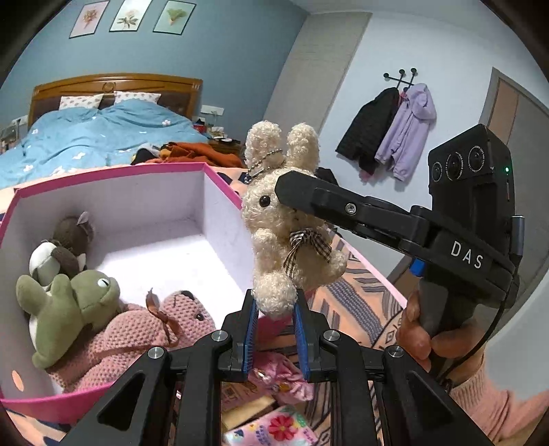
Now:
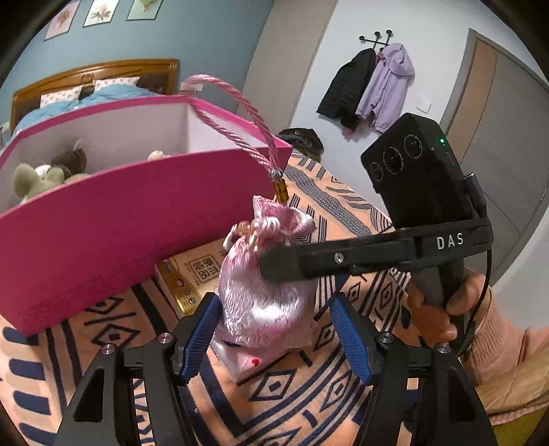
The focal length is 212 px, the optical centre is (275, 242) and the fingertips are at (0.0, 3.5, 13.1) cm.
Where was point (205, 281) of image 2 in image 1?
[228, 411]
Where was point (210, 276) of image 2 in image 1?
[232, 406]
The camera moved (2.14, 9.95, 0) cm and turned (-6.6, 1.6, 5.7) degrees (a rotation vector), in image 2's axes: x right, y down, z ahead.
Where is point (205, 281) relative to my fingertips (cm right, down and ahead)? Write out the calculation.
Match in image 1: (228, 411)
Lens distortion: too large to triangulate
Depth ~ 14.7 cm
Right of the camera ~ -5.2 cm
Down from the camera ~ 2.8 cm
Offset = (right, down, depth) - fingertips = (-5.2, 2.8, 14.7) - (0.0, 3.5, 13.1) = (-5.2, -0.7, 1.6) cm
Would the fingertips close on that exact spot? no
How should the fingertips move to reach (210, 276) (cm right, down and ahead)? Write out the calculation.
Match in image 1: (232, 406)
Lens distortion: too large to triangulate
Depth ~ 15.2 cm
Right of the camera ~ -4.9 cm
Down from the camera ~ 2.6 cm
Offset = (right, down, depth) - fingertips = (-4.9, 2.6, 15.2) - (0.0, 3.5, 13.1) = (-4.9, -0.9, 2.1) cm
Would the fingertips close on that exact spot? no
